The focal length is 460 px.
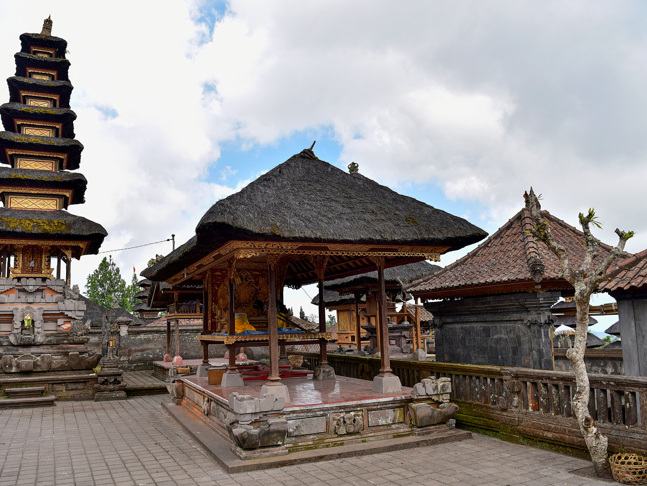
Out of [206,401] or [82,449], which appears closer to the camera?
[82,449]

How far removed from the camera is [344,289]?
60.7 ft

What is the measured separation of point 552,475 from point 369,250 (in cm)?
424

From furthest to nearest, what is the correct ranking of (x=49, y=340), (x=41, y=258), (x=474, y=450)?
1. (x=41, y=258)
2. (x=49, y=340)
3. (x=474, y=450)

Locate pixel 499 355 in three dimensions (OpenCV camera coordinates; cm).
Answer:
(359, 230, 957)

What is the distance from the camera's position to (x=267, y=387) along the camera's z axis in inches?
290

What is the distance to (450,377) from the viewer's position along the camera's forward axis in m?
8.72

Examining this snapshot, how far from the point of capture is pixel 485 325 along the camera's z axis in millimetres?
9934

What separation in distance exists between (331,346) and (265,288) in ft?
51.5

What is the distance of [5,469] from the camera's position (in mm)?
6458

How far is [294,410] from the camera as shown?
22.9 feet

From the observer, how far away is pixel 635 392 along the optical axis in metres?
6.04

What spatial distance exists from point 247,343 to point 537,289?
559 centimetres

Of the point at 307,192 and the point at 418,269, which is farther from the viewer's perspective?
the point at 418,269

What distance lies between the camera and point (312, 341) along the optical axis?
31.1 ft

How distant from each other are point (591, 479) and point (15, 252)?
26.3m

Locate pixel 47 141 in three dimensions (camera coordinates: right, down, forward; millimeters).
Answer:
(-15119, -5546, 24782)

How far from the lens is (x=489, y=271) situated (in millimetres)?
9508

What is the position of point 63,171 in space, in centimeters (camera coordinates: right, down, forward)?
(-1471, -405, 2558)

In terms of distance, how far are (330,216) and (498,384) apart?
13.0 ft

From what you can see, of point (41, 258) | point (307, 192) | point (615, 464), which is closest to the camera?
point (615, 464)

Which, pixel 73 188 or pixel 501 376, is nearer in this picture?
pixel 501 376

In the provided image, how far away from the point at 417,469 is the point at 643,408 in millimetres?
2922
